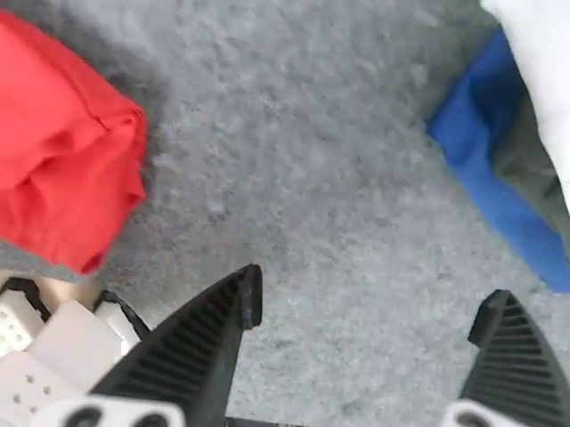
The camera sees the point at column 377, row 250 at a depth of 24.1 cm.
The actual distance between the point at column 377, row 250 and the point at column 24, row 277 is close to 20.9 cm.
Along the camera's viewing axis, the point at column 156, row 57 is 19.5 cm out.
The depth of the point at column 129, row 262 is 23.8 cm.
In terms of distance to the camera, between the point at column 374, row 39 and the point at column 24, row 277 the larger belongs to the point at column 24, row 277.
